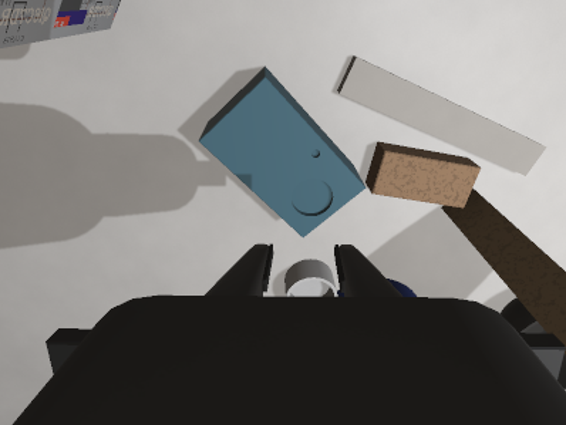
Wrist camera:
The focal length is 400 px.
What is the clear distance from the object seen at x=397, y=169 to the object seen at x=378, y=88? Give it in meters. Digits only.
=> 0.006
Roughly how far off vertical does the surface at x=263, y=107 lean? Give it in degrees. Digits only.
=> 90
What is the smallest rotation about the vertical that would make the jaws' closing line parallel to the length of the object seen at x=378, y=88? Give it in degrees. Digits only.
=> 24
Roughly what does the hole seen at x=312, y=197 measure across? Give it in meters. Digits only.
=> 0.028
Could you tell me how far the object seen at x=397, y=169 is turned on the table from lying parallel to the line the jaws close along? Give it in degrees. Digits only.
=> 12
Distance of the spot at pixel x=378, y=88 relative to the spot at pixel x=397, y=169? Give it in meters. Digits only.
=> 0.057
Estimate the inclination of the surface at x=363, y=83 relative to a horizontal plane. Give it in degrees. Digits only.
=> 0
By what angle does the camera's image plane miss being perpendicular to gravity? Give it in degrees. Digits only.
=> 28
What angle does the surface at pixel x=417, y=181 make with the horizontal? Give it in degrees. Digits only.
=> 0
